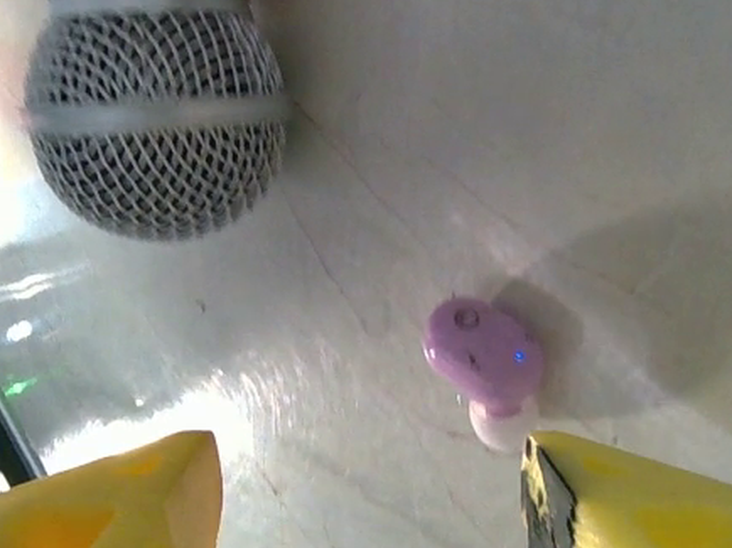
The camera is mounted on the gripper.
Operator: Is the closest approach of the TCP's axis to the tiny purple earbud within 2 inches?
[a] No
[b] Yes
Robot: [b]
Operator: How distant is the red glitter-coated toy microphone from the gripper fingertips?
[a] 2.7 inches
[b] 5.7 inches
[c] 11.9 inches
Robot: [a]
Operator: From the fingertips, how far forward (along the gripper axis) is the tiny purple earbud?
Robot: 0.9 inches.
